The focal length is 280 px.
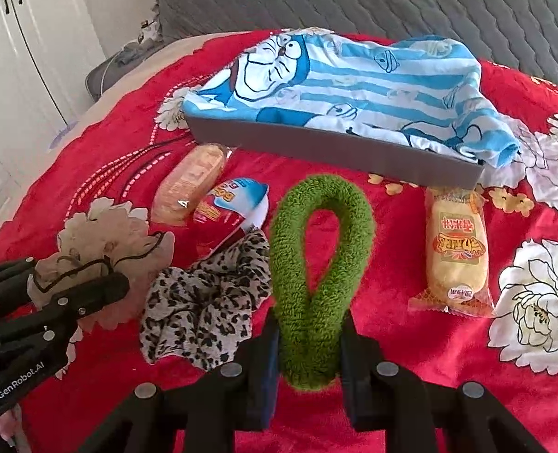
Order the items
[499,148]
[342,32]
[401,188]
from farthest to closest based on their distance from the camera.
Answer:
[342,32] → [401,188] → [499,148]

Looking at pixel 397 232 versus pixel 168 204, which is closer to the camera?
pixel 397 232

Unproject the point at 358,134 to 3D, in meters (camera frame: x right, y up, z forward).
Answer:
(0.063, 0.075, 0.213)

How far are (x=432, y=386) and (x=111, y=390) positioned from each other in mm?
207

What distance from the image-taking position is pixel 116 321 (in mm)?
164

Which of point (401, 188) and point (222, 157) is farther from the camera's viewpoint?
point (222, 157)

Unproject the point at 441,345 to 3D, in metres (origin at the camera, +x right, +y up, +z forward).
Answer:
(0.092, -0.068, 0.133)

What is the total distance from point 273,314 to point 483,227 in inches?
5.91

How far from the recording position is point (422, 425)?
0.156 feet

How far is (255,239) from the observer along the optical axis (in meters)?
0.19

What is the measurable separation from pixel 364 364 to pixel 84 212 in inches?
12.65

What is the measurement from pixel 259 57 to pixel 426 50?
223 mm

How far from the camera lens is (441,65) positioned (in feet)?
0.90

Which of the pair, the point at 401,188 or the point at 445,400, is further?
the point at 401,188

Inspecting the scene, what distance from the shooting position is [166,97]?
0.37 m

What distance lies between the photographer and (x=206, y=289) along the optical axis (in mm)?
173

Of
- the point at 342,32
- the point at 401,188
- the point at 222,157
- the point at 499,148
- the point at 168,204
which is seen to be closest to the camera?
the point at 499,148

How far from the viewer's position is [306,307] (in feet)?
0.34

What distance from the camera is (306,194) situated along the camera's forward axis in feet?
0.43

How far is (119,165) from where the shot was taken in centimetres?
30.3

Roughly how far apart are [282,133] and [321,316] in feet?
0.61

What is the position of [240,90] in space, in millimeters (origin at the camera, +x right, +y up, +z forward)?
(-54, 178, 340)

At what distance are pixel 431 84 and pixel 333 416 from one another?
37.2 centimetres
